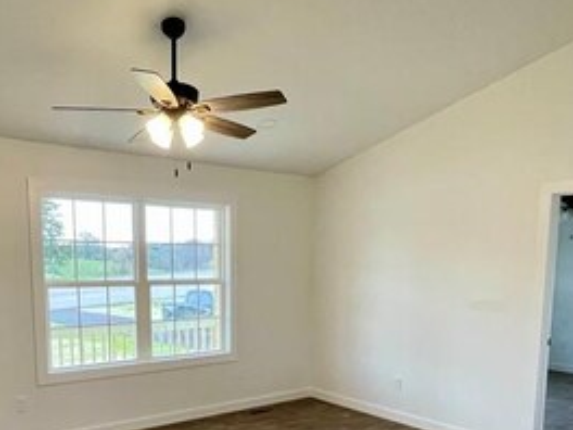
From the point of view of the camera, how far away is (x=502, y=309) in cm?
460

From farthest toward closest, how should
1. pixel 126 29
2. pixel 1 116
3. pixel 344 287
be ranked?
pixel 344 287
pixel 1 116
pixel 126 29

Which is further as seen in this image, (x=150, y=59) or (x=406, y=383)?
(x=406, y=383)

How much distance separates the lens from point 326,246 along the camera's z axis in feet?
20.7

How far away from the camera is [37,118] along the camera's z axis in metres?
4.30

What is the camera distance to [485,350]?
468 centimetres

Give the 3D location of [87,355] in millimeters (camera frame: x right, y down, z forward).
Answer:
(-1781, 1270, 4826)

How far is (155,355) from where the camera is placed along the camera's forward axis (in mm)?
5179

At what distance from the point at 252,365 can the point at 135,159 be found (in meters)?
2.41

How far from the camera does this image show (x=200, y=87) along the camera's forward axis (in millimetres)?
4146

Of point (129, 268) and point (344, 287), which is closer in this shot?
point (129, 268)

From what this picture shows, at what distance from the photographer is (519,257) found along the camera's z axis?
4549mm

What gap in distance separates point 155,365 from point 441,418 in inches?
107

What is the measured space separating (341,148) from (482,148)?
1.40 metres

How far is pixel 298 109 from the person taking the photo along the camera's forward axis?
4.73 metres

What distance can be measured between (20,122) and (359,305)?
3.53 meters

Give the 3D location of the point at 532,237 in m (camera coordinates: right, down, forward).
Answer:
(1.91, 0.22, 4.48)

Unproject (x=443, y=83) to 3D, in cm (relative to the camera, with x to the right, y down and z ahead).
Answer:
(123, -96, 476)

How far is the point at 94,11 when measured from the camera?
3272 millimetres

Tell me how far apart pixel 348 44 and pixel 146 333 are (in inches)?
118

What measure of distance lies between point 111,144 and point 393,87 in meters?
2.35

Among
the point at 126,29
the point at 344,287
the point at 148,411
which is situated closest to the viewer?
the point at 126,29
